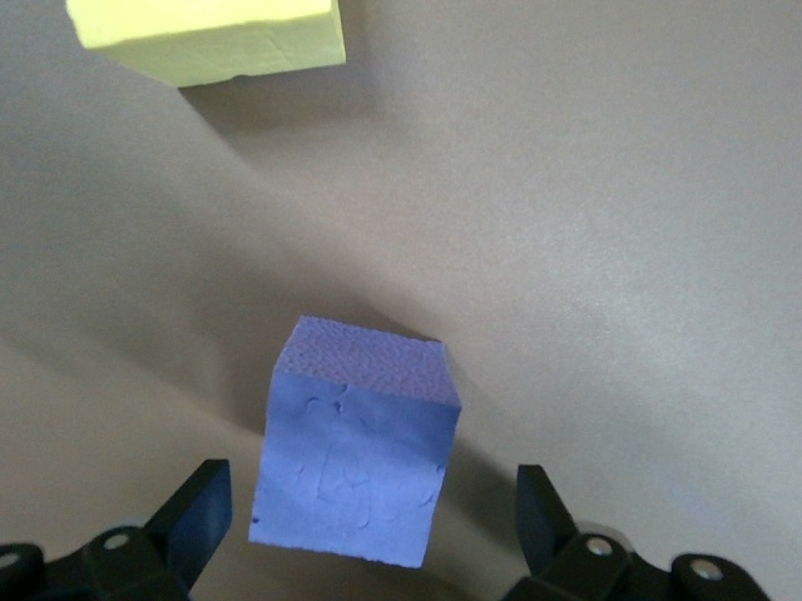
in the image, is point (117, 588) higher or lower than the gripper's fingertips Lower
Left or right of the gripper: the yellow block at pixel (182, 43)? Left
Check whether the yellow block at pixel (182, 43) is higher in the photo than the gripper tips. Yes
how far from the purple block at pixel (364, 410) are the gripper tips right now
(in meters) 0.035 m
